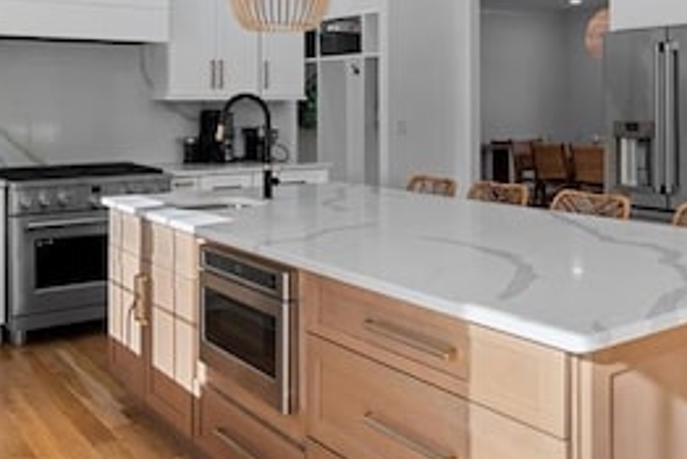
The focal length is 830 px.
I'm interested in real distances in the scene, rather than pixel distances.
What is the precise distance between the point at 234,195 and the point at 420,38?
3.48m

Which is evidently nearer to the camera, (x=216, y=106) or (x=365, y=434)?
(x=365, y=434)

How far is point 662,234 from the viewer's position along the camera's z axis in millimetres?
2445

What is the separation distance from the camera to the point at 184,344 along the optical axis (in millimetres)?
2970

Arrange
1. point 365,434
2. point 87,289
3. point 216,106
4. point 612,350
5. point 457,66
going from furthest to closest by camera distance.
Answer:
point 457,66 > point 216,106 > point 87,289 > point 365,434 > point 612,350

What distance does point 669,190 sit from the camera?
452 cm

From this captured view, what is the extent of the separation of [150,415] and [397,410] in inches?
69.3

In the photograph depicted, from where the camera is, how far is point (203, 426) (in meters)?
2.88

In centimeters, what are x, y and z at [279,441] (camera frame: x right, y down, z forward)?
(-18, 59, 242)

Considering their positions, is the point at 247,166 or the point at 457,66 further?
the point at 457,66

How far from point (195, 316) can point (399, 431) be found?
1.12m

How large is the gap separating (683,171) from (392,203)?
6.80 feet

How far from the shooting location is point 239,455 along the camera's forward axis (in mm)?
2633

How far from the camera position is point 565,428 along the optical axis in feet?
5.08

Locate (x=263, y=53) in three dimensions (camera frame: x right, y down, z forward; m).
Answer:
(-0.53, -1.18, 5.45)

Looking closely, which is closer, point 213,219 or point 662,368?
point 662,368

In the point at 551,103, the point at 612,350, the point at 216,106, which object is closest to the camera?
the point at 612,350

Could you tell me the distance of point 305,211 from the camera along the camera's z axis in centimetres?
303

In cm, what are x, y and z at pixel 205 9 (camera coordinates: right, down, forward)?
(-87, -141, 518)

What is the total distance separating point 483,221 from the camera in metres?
2.76

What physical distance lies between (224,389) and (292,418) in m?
0.44

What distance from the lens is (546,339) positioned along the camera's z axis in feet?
5.05

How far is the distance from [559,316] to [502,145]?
28.1 ft
